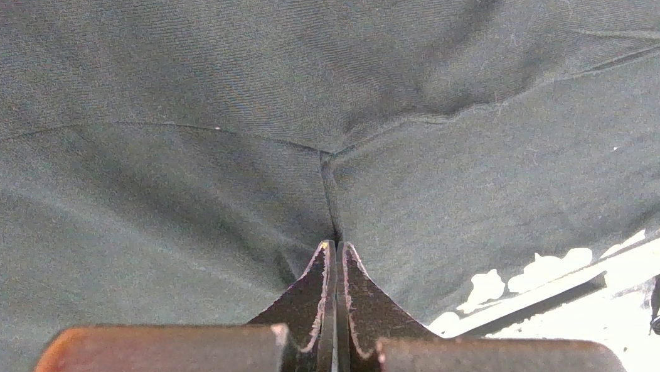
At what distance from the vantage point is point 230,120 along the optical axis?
0.144 m

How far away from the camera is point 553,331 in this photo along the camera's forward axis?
11.80 inches

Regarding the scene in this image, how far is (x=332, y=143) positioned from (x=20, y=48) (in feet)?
0.328

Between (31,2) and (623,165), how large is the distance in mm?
282

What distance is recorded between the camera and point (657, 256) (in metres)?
0.294

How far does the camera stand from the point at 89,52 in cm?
12.0

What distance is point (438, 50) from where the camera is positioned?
153 mm

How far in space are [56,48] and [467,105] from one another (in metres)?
0.144

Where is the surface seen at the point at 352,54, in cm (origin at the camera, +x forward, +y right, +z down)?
(14.6, 0.8, -4.6)

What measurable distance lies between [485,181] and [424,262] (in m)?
0.054

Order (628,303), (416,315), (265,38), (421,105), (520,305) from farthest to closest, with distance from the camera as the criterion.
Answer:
(628,303), (520,305), (416,315), (421,105), (265,38)

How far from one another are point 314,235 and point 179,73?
0.282 feet

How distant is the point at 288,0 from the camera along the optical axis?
129 millimetres

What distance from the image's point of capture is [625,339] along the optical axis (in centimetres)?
33.5

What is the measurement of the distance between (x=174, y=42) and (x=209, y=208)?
0.209 ft

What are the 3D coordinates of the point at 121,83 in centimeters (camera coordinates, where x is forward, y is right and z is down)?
(12.8, -6.4, -3.2)

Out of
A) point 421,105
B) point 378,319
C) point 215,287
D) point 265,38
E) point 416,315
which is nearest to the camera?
point 378,319

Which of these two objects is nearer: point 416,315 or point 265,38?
point 265,38

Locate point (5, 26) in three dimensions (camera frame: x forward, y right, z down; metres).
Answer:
(0.111, -0.086, -0.042)

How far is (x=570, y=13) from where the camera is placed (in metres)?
0.161

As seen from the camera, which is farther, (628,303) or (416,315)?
(628,303)

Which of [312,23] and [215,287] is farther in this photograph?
[215,287]

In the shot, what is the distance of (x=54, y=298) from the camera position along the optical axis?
0.160 m
